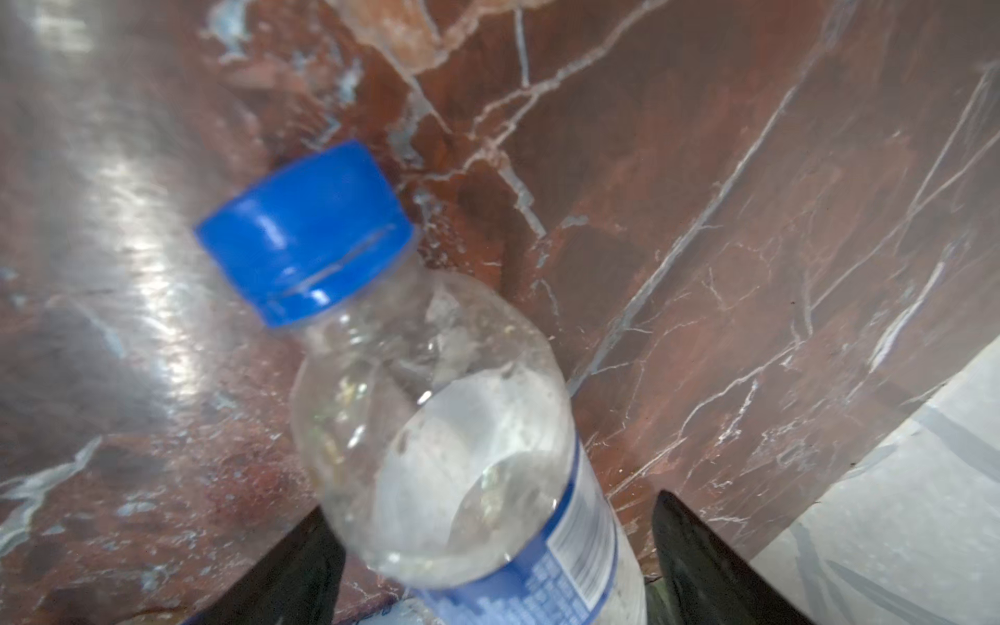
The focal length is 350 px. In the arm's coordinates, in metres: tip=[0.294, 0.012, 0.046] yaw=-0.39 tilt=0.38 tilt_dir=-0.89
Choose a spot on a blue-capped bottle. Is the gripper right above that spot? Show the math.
Blue-capped bottle: at (433, 433)
Where the gripper would land: (494, 514)
Offset right in the picture ~ -0.013 m
Offset up in the picture ~ 0.047 m
Picture right, in the arm's axes = (cos(yaw), sin(yaw)) = (cos(-0.39), sin(-0.39)) = (0.925, -0.380)
Picture up, in the arm's axes = (-sin(yaw), cos(yaw)) = (0.380, 0.925)
Move = offset right * picture right + offset up * picture up = -0.013 * (0.925, -0.380) + 0.047 * (0.380, 0.925) = (0.006, 0.048) m
New position = tip + move = (0.294, 0.012) + (0.006, 0.048) = (0.300, 0.060) m
Distance to move = sqrt(0.006**2 + 0.048**2) = 0.048 m
Lined up (within 0.02 m)? 0.048 >= 0.02, so no
